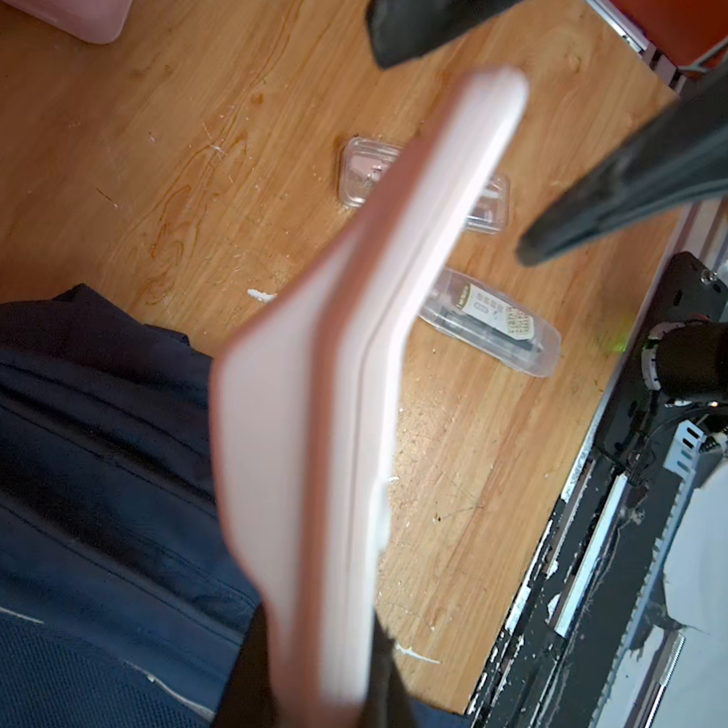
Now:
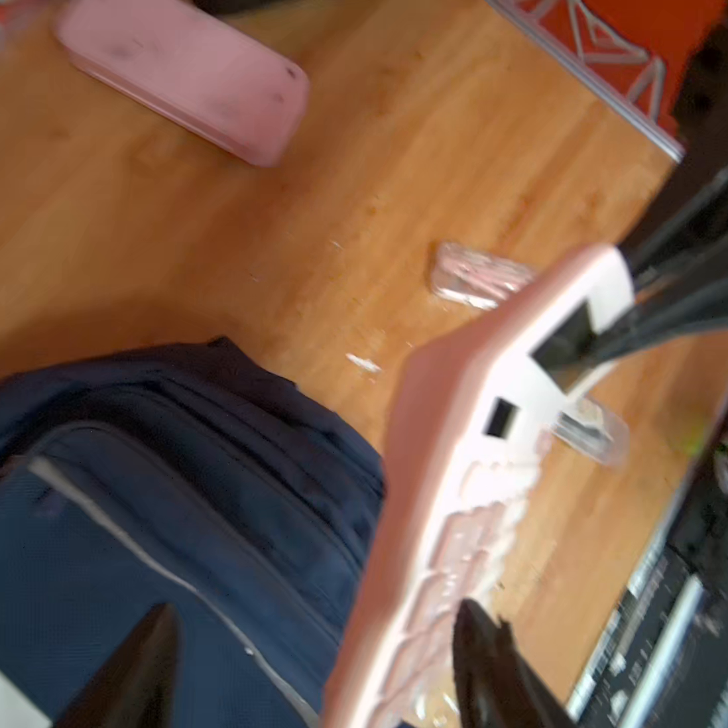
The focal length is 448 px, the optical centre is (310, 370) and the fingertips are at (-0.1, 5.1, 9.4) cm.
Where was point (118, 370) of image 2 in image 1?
out of view
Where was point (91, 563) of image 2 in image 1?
out of view
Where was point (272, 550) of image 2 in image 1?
[162, 559]
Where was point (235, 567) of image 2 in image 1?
[112, 595]
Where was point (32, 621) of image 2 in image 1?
out of view
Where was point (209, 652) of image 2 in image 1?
[102, 687]
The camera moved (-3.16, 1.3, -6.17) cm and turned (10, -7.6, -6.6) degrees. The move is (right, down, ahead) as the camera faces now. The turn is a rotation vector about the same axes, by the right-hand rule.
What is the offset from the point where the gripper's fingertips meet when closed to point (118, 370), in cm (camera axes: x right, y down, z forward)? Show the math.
In image 1: out of view, so can't triangulate
Estimated depth ≈ 29.1 cm
Right of the camera = (x - centre x) * depth / focal length = (118 - 310) * 29.1 / 448 = -12.5 cm
Down from the camera = (y - centre y) * depth / focal length = (370 - 370) * 29.1 / 448 = 0.0 cm
Offset = (right, down, depth) - fingertips = (-12.5, 0.0, 29.1) - (-0.1, 5.1, 9.4) = (-12.4, -5.1, 19.7) cm
Would the fingertips close on that exact spot? no
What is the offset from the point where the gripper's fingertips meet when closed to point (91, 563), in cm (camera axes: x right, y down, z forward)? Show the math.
In image 1: out of view, so can't triangulate
Estimated depth ≈ 27.7 cm
Right of the camera ≈ -13.7 cm
Down from the camera ≈ 11.2 cm
Offset = (right, down, depth) - fingertips = (-13.7, 11.2, 27.7) - (-0.1, 5.1, 9.4) = (-13.6, 6.1, 18.3) cm
Would the fingertips close on that exact spot? no
